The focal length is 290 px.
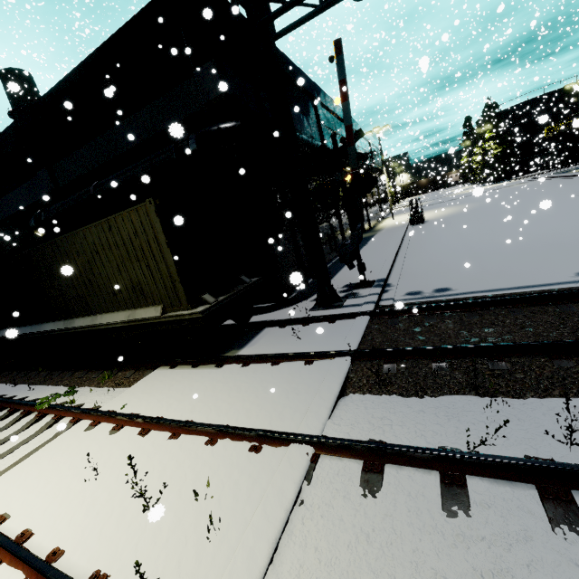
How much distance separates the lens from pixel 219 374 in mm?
6574

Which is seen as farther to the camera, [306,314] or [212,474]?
[306,314]

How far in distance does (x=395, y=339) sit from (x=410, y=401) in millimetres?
1962

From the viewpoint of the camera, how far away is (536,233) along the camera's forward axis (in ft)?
40.4

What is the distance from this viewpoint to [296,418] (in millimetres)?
4414

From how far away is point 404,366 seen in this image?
5.13 m

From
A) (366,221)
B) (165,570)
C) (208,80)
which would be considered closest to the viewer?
(165,570)

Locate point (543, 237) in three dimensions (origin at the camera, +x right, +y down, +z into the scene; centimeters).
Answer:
(1008, -207, 1150)

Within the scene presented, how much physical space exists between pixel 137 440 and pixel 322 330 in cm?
406

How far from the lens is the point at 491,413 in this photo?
3703 mm

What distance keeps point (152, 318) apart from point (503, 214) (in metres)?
21.8

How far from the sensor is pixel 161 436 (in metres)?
4.86

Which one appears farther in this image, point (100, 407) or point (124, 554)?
point (100, 407)

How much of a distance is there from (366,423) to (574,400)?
2.62 meters

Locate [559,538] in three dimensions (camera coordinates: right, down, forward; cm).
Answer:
(216, 200, 232)

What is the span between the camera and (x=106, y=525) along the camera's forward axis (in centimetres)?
344

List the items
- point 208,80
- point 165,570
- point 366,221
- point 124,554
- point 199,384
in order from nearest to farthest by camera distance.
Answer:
point 165,570
point 124,554
point 199,384
point 208,80
point 366,221

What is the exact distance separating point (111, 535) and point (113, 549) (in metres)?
0.22

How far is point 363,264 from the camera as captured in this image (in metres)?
10.3

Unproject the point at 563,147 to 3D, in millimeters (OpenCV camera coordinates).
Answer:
(46173, -24040, 48844)

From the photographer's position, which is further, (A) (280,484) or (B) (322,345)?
(B) (322,345)

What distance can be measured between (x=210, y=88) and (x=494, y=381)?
11.4 metres

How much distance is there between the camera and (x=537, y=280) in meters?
7.70
